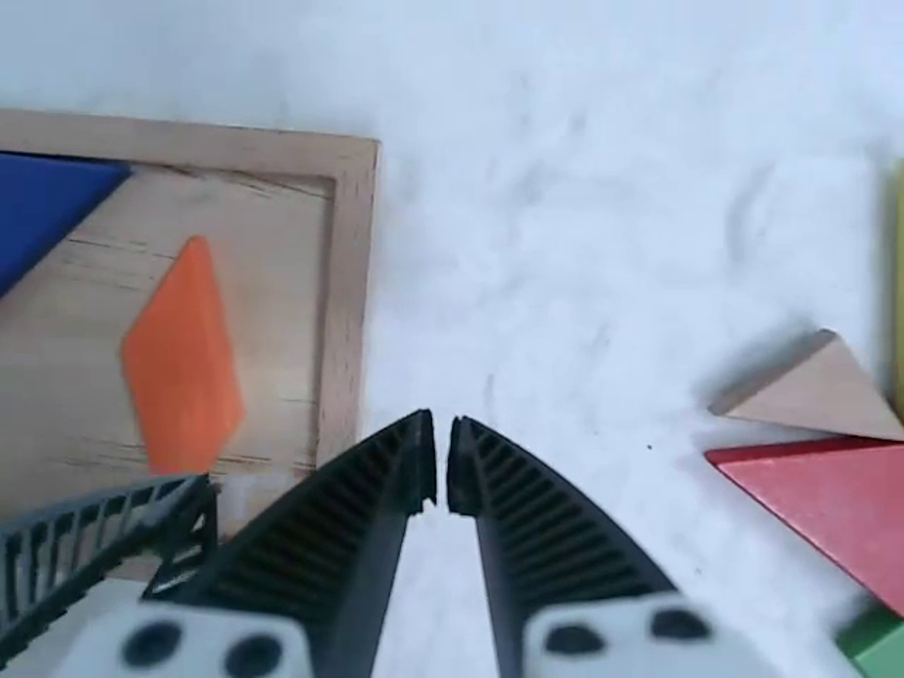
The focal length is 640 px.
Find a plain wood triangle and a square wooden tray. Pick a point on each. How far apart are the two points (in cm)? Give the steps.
Plain wood triangle: at (819, 389), depth ~ 15.1 cm
Square wooden tray: at (355, 283), depth ~ 16.1 cm
Gap across the image ~ 11.3 cm
Depth gap = 16.1 - 15.1 = 1.0 cm
Total distance = sqrt(gap across the image**2 + depth gap**2) = sqrt(11.3**2 + 1.0**2) = 11.3 cm
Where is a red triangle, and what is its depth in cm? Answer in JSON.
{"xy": [834, 495], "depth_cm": 15.7}
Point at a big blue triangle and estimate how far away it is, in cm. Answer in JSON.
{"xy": [43, 198], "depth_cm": 15.6}
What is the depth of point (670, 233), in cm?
15.5
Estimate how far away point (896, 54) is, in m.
0.144
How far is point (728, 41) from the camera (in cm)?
14.6
